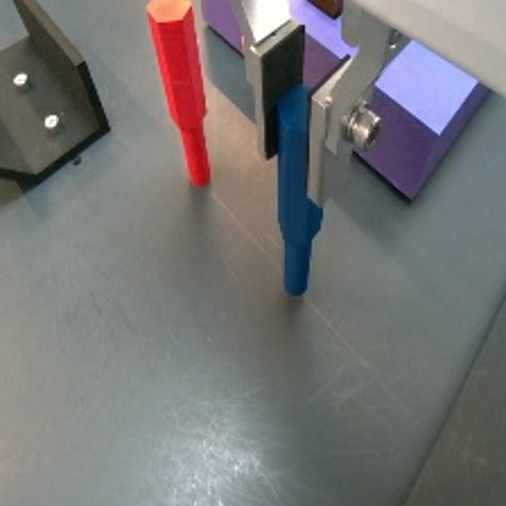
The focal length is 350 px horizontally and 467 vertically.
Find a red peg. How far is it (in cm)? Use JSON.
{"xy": [172, 21], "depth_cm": 17.0}
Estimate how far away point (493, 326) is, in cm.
20.7
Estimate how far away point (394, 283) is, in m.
0.228
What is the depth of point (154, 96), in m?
0.292
